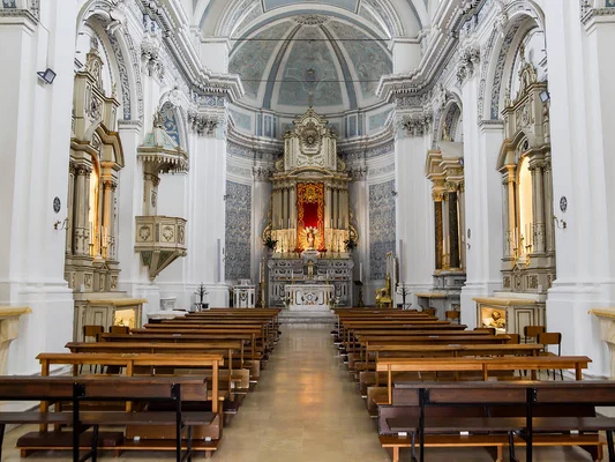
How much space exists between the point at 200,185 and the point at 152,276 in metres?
6.18

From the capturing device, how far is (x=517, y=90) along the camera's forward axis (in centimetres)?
1234

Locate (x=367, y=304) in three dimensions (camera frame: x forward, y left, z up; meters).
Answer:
(24.28, -2.50, -3.05)

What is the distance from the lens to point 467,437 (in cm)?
435

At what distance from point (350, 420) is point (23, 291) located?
434 cm

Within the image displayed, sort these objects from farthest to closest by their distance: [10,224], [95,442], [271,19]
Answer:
1. [271,19]
2. [10,224]
3. [95,442]

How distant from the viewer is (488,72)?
12.9m

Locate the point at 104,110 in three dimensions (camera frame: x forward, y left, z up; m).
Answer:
(11.88, 4.13, 2.45)

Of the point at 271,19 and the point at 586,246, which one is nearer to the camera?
the point at 586,246

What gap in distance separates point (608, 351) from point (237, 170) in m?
18.6

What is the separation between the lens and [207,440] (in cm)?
472

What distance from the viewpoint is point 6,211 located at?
7.16 meters

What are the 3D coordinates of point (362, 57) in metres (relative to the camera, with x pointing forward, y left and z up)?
(24.71, -2.35, 7.36)

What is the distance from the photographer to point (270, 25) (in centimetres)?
2349

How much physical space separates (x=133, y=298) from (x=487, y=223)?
25.3 ft

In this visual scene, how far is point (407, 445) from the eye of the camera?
4301 mm

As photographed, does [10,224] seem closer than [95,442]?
No

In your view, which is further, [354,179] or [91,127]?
[354,179]

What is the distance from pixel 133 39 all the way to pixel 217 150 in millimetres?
7170

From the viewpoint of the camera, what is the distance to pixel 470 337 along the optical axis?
716cm

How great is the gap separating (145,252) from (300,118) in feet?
43.4

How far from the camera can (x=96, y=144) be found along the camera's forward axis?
1135 cm

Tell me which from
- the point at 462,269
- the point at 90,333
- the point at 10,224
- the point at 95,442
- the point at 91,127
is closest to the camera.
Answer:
the point at 95,442
